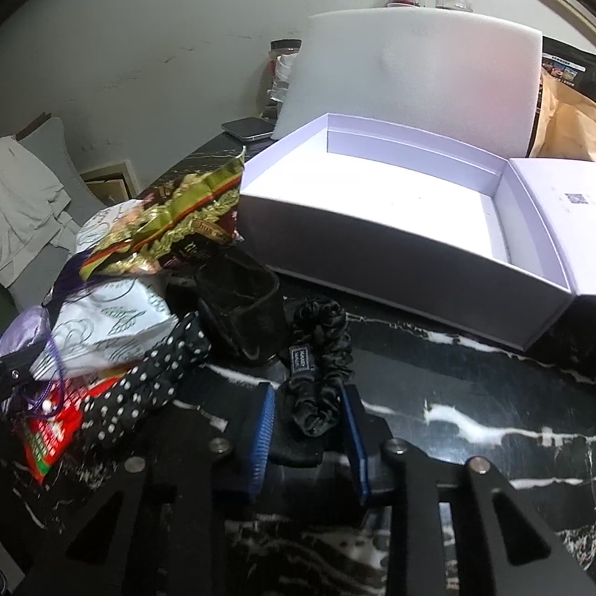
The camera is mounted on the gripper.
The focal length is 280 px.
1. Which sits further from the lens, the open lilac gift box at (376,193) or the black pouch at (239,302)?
the open lilac gift box
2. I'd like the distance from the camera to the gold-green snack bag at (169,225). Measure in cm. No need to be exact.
12 cm
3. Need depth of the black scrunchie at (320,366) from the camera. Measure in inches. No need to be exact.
5 in
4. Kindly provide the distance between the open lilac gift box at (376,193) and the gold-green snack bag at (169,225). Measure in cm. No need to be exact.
21 cm
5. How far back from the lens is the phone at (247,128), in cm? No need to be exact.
39 cm
